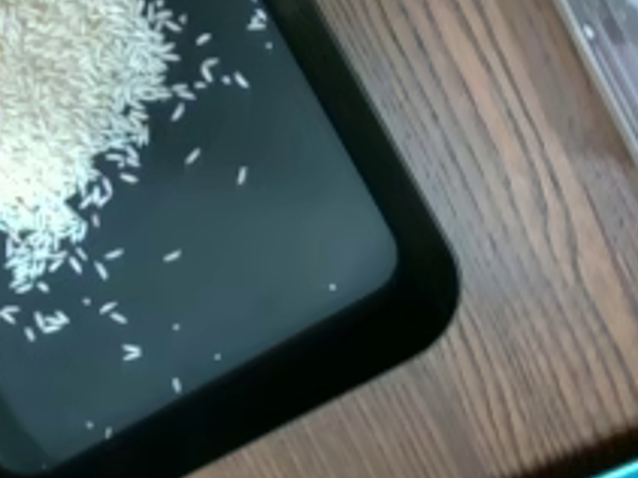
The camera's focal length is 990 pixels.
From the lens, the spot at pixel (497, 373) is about 14.7 in away.
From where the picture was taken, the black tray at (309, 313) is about 14.0 in away.
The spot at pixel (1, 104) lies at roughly 12.6 in from the camera.
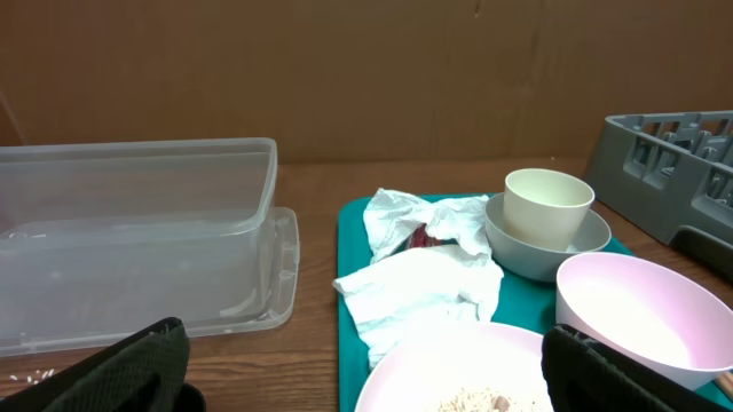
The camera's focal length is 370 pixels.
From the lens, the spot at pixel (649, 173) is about 17.8 in away.
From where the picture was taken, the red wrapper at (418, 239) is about 15.4 in away.
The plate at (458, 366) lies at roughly 10.8 in from the camera.
